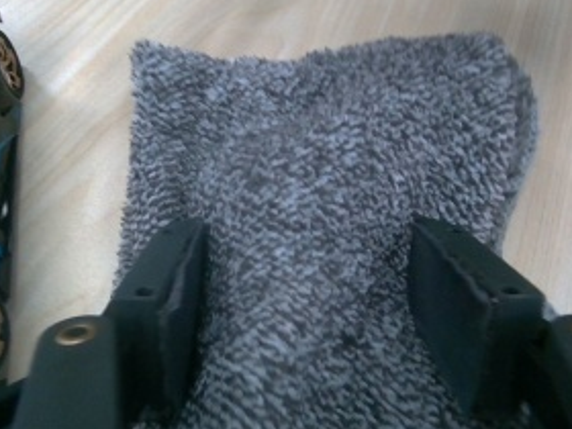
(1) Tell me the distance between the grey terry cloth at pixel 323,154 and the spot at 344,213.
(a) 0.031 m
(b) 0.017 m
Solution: (b) 0.017 m
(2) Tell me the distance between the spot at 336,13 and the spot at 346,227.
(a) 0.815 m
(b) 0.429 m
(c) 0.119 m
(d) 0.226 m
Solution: (c) 0.119 m
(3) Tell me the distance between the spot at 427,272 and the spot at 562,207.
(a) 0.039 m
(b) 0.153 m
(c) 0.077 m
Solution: (c) 0.077 m
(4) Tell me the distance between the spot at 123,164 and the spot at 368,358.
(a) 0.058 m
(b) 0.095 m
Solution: (b) 0.095 m
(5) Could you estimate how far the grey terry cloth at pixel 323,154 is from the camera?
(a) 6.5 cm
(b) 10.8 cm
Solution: (b) 10.8 cm
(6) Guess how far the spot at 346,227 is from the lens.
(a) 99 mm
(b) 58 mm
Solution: (a) 99 mm
